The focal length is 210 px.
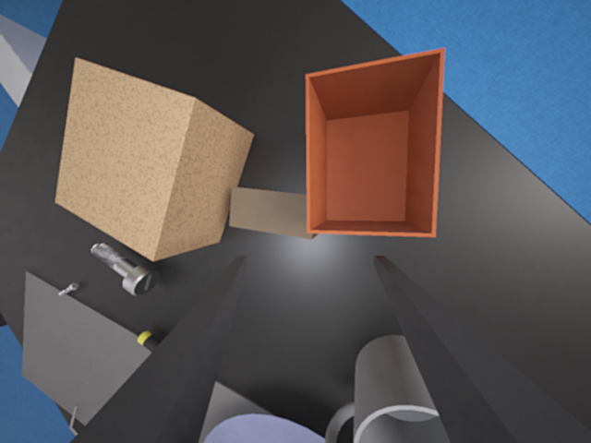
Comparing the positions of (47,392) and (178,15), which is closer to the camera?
(178,15)

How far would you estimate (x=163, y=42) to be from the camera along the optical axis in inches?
10.05

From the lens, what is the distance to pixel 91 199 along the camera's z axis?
18.9cm

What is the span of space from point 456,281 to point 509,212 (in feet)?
0.230

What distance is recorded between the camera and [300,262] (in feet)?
0.758

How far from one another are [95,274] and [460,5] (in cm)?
132.4

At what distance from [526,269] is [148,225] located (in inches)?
12.33

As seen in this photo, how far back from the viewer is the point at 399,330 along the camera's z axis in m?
0.208

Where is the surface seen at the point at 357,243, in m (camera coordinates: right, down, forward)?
(0.062, 0.022, 0.211)

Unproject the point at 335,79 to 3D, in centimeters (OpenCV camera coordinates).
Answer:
(2.6, -9.2, 13.7)

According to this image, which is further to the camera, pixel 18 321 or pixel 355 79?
pixel 18 321

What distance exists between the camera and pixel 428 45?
799 mm

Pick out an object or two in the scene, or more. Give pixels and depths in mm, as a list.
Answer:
- block (270, 212): 202 mm
- bin (375, 147): 196 mm
- bolt (134, 275): 261 mm
- hex key (72, 421): 381 mm
- box (148, 162): 166 mm
- mug (386, 391): 154 mm

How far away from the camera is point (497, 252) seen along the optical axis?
0.179 meters

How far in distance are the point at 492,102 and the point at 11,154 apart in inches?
51.35

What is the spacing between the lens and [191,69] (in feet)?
0.813

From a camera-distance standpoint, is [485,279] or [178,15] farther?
[178,15]

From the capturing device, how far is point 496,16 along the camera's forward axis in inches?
28.95
